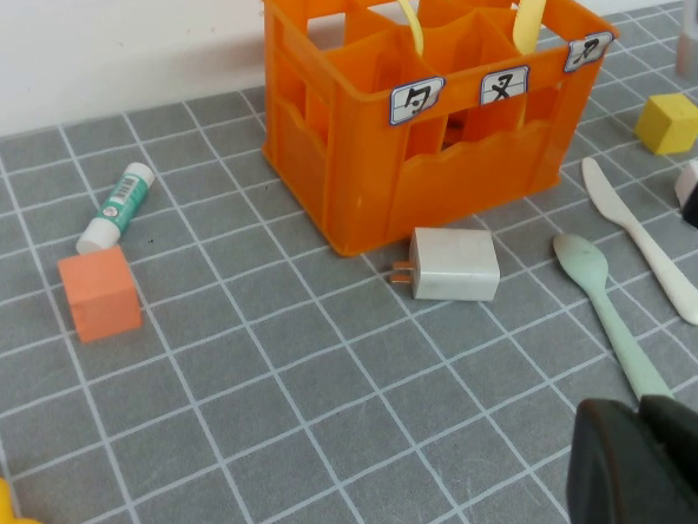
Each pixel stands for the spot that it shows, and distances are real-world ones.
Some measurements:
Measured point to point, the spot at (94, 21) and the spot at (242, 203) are 17.6 cm apart.
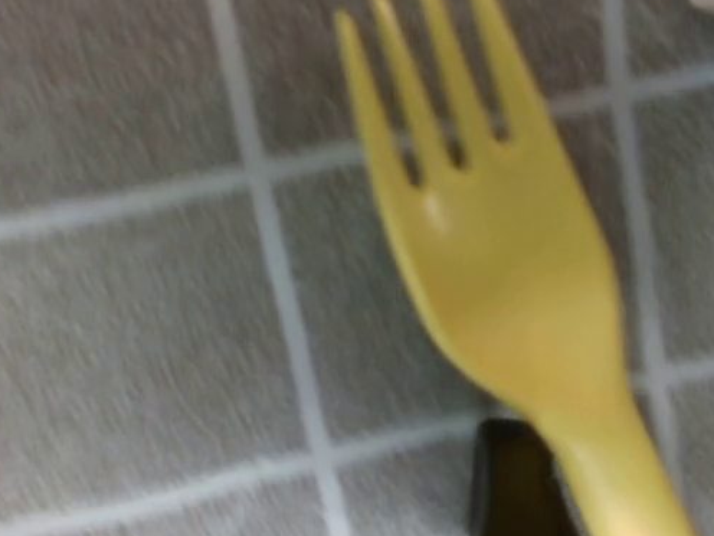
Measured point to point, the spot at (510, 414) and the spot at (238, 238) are 5.1 cm apart.
